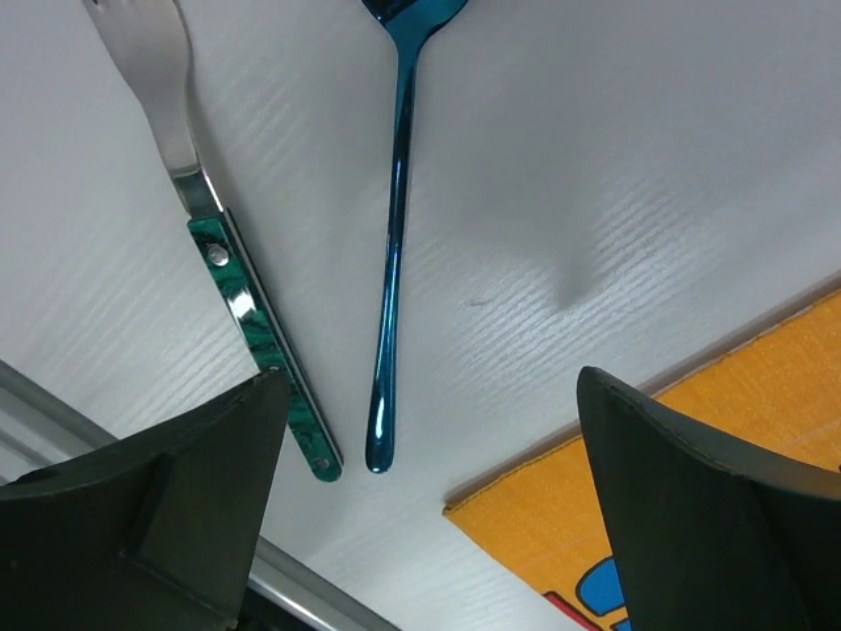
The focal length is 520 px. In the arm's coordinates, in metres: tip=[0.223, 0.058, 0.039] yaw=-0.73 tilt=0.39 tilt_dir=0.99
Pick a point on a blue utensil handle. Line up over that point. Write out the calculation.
Blue utensil handle: pixel (384, 393)
Where the gripper would land: (436, 333)
Offset right in the picture ≈ -0.019 m
Offset up in the picture ≈ -0.025 m
Picture right, in the arm's axes = (cos(yaw), sin(yaw)) = (cos(-0.73), sin(-0.73)) = (0.745, -0.667)
Picture up, in the arm's axes = (-sin(yaw), cos(yaw)) = (0.667, 0.745)
Move = offset right × picture right + offset up × picture up = -0.019 × (0.745, -0.667) + (-0.025) × (0.667, 0.745) = (-0.031, -0.006) m
Goal = tip + move = (0.223, 0.058) + (-0.031, -0.006) = (0.192, 0.052) m
Distance to move = √((-0.031)² + (-0.006)²) = 0.032 m
Lined up before the move (within 0.02 m)? 0.032 ≥ 0.02, so no
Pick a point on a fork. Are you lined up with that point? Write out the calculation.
Fork: pixel (145, 36)
Where the gripper would land: (436, 333)
Offset right in the picture ≈ -0.076 m
Offset up in the picture ≈ 0.091 m
Picture right, in the arm's axes = (cos(yaw), sin(yaw)) = (cos(-0.73), sin(-0.73)) = (0.745, -0.667)
Picture up, in the arm's axes = (-sin(yaw), cos(yaw)) = (0.667, 0.745)
Move = offset right × picture right + offset up × picture up = -0.076 × (0.745, -0.667) + 0.091 × (0.667, 0.745) = (0.004, 0.118) m
Goal = tip + move = (0.223, 0.058) + (0.004, 0.118) = (0.227, 0.176) m
Distance to move = √(0.004² + 0.118²) = 0.118 m
Lined up (within 0.02 m)? 0.118 ≥ 0.02, so no
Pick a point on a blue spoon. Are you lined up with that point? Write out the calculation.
Blue spoon: pixel (410, 20)
Where the gripper would land: (436, 333)
Offset right in the picture ≈ -0.005 m
Offset up in the picture ≈ 0.092 m
Picture right, in the arm's axes = (cos(yaw), sin(yaw)) = (cos(-0.73), sin(-0.73)) = (0.745, -0.667)
Picture up, in the arm's axes = (-sin(yaw), cos(yaw)) = (0.667, 0.745)
Move = offset right × picture right + offset up × picture up = -0.005 × (0.745, -0.667) + 0.092 × (0.667, 0.745) = (0.058, 0.072) m
Goal = tip + move = (0.223, 0.058) + (0.058, 0.072) = (0.281, 0.130) m
Distance to move = √(0.058² + 0.072²) = 0.092 m
Lined up (within 0.02 m)? 0.092 ≥ 0.02, so no
